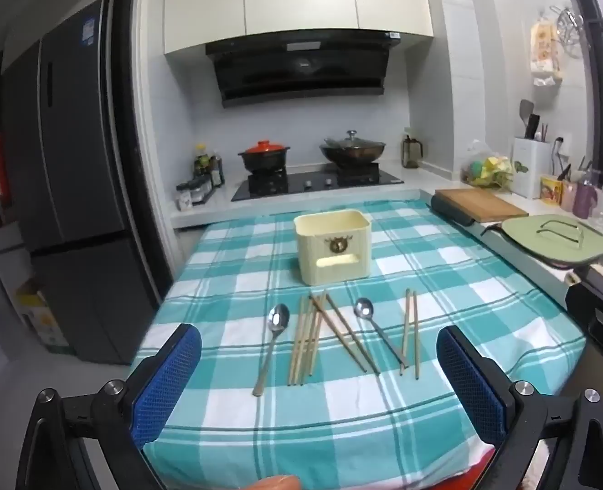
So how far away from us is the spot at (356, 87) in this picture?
Roughly 131.8 cm.
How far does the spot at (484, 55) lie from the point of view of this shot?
Roughly 87.3 cm.
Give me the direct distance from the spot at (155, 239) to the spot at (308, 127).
Roughly 100.5 cm.
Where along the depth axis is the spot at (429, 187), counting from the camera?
Roughly 106.9 cm.
